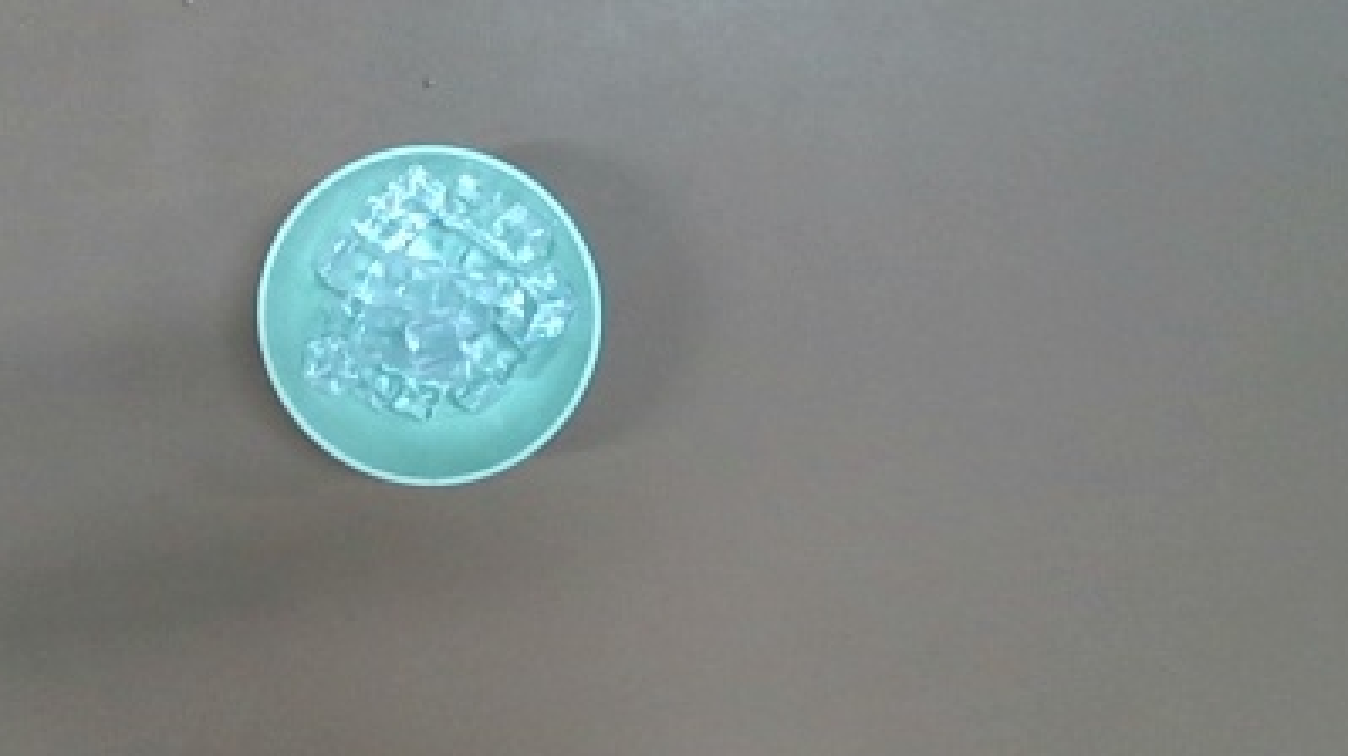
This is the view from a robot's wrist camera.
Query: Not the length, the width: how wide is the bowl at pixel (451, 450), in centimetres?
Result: about 13.5 cm
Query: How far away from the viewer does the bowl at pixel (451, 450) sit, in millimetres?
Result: about 538 mm
